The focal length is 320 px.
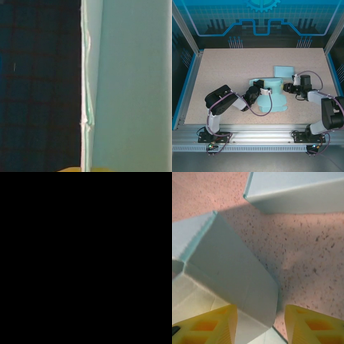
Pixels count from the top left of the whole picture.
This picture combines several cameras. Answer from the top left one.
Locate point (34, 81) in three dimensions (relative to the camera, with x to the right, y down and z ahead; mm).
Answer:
(-79, -8, 499)

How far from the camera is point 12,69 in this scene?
1.612 ft

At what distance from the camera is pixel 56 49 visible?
1.644 ft

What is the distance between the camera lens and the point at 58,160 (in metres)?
0.517

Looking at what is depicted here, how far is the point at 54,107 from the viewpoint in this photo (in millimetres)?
509

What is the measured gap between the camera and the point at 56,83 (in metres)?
0.506

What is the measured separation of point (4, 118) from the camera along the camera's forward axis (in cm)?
49.5

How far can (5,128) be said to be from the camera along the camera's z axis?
1.631ft

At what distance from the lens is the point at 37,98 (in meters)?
0.502

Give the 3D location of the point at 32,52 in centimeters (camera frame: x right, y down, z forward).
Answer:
(-8.3, -5.3, 49.5)

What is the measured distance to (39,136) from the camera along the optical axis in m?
0.508

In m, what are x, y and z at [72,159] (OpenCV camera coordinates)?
(-0.023, 0.117, 0.521)
